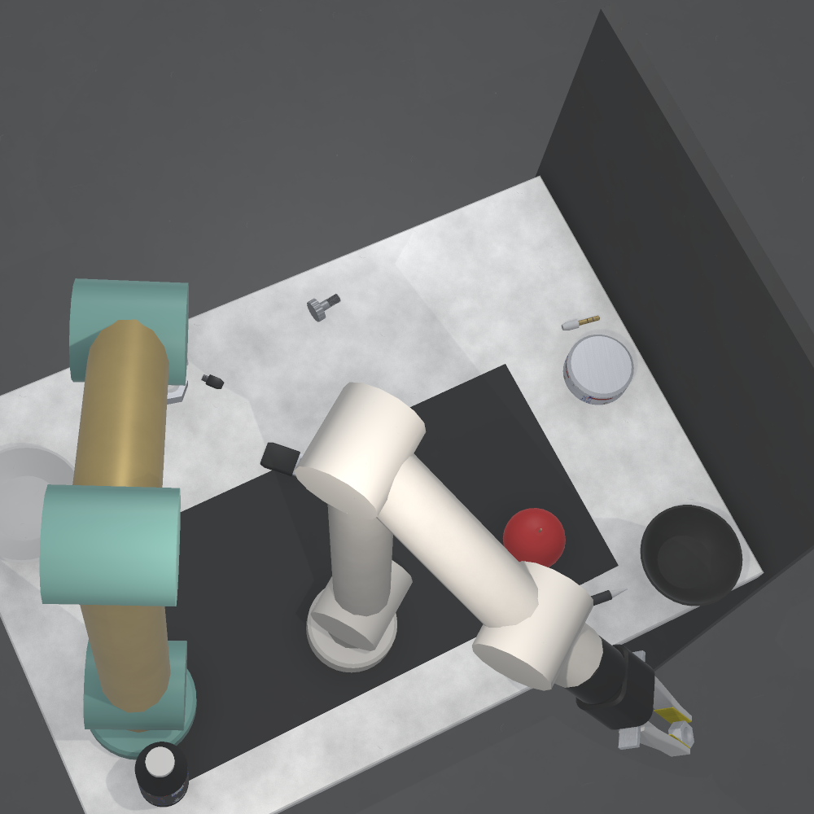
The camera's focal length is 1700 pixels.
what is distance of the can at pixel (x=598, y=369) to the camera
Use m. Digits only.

2.12

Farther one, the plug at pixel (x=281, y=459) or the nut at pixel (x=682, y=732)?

plug

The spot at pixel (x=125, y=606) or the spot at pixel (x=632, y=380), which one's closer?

spot at pixel (x=125, y=606)

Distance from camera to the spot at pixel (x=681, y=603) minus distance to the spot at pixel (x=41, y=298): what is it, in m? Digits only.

-0.84

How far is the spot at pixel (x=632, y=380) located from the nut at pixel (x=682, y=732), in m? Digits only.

0.59

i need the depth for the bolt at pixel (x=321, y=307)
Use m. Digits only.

2.12

